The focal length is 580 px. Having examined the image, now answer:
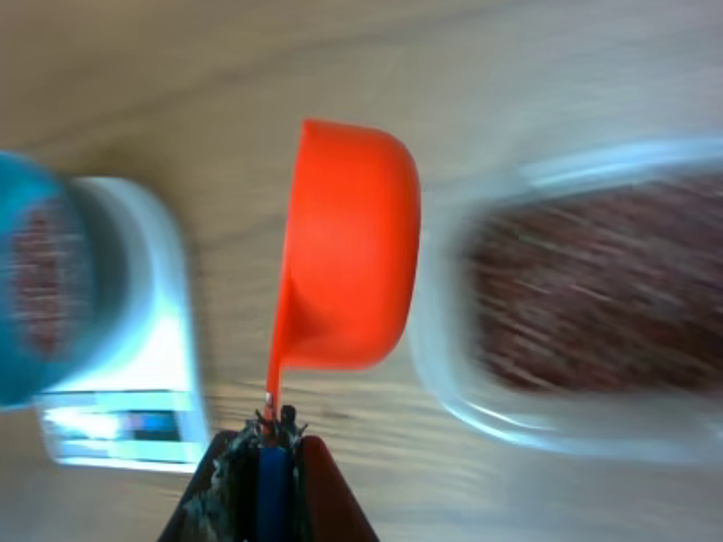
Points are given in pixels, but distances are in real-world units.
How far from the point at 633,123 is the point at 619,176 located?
0.087ft

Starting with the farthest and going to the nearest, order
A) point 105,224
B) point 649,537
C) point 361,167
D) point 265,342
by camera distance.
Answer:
point 265,342
point 105,224
point 649,537
point 361,167

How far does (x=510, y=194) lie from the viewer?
319 millimetres

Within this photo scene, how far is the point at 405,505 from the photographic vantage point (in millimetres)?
353

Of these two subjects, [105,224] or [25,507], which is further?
[25,507]

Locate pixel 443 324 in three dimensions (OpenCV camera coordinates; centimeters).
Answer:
(4.5, 3.0, 33.8)

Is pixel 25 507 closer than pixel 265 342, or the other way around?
pixel 265 342

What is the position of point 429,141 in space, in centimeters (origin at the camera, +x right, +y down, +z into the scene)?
(3.7, -7.4, 33.4)

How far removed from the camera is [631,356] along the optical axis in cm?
29.5

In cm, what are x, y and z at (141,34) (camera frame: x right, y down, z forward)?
(-16.6, -17.9, 41.1)

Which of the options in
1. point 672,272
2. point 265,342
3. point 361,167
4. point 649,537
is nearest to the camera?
point 361,167

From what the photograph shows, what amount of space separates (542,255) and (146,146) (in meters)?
0.287

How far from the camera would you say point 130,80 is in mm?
417

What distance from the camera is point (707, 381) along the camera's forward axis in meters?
0.288

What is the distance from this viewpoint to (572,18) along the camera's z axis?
30.2 centimetres

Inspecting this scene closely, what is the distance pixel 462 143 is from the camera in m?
0.327

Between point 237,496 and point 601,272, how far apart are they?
254 mm

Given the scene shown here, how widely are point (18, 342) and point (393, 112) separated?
319mm

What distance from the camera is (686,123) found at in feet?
0.943

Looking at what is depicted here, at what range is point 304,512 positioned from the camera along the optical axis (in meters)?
0.069

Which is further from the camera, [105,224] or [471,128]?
[105,224]

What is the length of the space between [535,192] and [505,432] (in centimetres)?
13.0

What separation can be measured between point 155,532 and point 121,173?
0.279m
